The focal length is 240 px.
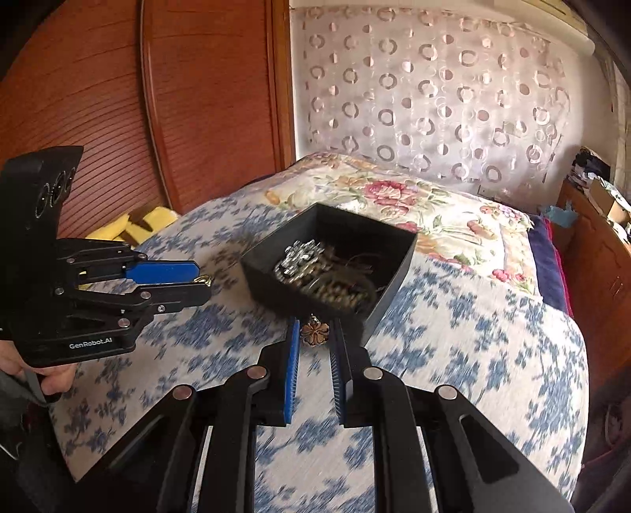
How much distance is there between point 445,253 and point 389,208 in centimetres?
33.5

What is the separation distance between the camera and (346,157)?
4.367 feet

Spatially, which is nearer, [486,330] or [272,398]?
[272,398]

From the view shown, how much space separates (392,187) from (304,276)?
103.8 cm

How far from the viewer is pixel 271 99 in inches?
41.84

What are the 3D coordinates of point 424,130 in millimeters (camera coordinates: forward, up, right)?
(1558, 1072, 864)

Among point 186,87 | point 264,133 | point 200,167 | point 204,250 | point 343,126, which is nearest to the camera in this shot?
point 204,250

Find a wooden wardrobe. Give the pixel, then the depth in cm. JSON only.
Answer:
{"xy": [157, 99], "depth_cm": 57.6}

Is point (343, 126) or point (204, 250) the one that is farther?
point (343, 126)

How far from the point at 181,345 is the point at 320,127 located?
7.378 feet

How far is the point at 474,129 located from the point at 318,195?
142.3cm

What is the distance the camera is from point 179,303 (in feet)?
0.450

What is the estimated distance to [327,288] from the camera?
24.1 centimetres

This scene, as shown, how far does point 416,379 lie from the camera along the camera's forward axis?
174mm

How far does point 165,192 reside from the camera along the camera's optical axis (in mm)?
807

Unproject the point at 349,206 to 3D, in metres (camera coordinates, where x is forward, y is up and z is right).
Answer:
(0.927, 0.231, 0.137)

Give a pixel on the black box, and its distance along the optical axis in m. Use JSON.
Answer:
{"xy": [327, 264], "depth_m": 0.263}

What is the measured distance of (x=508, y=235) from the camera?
2.650 feet

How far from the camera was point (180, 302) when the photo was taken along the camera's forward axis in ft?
0.451
